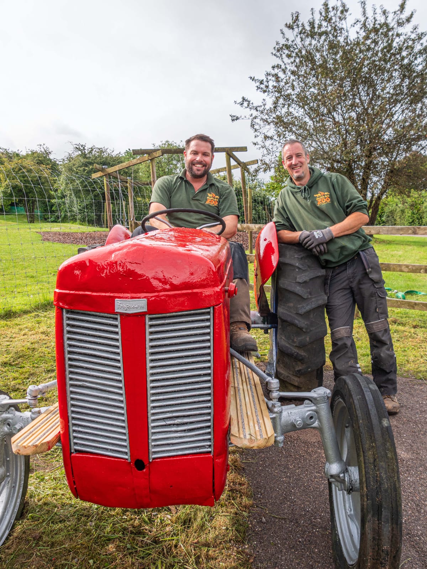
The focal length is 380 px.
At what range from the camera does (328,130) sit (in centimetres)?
1152

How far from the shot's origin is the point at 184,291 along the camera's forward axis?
130 cm

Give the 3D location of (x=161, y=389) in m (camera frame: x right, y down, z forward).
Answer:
(-0.18, 0.37, 1.35)

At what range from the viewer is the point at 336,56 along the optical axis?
1157cm

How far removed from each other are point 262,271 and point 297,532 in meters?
1.58

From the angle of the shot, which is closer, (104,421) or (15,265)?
(104,421)

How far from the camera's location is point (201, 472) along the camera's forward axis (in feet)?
4.57

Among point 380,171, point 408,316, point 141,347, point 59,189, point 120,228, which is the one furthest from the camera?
point 380,171

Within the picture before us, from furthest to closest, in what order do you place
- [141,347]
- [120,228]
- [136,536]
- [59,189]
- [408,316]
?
1. [59,189]
2. [408,316]
3. [120,228]
4. [136,536]
5. [141,347]

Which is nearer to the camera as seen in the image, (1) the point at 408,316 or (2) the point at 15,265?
(1) the point at 408,316

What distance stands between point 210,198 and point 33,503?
2363 mm

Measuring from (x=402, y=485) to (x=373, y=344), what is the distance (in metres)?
0.92

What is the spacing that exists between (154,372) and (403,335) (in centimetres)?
423

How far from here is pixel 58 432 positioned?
1544 mm

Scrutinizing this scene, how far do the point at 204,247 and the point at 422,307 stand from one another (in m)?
4.43

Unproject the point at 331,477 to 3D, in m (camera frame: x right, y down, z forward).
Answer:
(0.52, 0.85, 1.67)

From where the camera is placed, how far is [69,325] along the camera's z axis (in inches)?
54.3

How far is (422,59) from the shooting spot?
36.6 feet

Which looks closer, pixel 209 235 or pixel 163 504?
pixel 163 504

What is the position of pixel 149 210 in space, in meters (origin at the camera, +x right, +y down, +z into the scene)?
(-0.52, -0.61, 3.10)

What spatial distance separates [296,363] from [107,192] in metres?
6.76

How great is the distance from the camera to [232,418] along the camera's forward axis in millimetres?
1653

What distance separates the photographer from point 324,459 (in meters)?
2.40
